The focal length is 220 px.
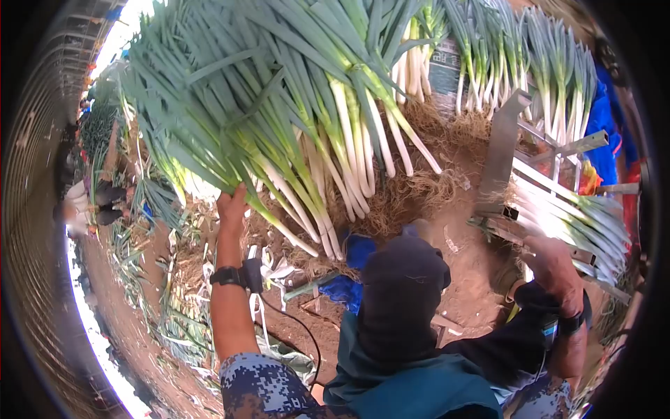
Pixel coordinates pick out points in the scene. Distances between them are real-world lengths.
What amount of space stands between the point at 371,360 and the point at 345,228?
466 mm

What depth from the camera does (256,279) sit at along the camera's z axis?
38.0cm

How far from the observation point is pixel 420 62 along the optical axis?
56.5cm

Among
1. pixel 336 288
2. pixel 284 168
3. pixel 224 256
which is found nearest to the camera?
pixel 224 256

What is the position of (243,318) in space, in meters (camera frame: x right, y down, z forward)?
(-0.150, 0.190, 0.327)

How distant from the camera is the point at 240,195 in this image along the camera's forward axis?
18.55 inches

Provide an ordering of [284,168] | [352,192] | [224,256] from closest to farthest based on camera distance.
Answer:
[224,256]
[284,168]
[352,192]

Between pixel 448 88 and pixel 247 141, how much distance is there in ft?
2.403

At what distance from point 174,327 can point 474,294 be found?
158.0 centimetres

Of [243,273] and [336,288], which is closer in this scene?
[243,273]

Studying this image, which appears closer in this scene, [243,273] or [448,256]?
[243,273]

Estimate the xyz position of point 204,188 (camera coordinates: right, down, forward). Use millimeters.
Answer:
(-604, -113, 929)

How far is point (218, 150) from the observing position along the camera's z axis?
425mm

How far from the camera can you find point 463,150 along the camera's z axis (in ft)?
1.991

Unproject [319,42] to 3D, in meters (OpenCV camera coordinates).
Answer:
(-0.020, -0.404, 0.395)

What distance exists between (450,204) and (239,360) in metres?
0.708

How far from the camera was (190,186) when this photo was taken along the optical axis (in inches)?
37.87

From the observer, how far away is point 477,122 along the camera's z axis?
554 mm

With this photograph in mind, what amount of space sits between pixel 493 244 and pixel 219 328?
31.94 inches

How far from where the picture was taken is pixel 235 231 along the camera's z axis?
1.382 feet

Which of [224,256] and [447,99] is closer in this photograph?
[224,256]

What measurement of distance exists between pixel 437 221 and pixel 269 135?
23.08 inches

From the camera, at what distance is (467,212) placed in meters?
0.616
